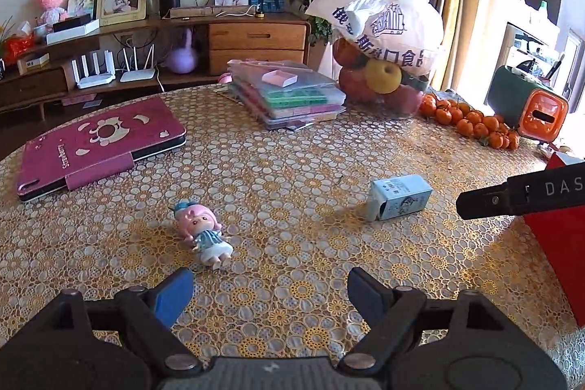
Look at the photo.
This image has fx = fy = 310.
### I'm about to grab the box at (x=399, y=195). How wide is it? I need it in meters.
0.042 meters.

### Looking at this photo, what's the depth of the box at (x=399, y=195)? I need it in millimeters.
301 millimeters.

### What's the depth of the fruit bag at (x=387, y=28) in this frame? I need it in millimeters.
399 millimeters.

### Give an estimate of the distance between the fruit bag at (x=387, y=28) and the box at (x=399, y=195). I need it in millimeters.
285 millimeters.

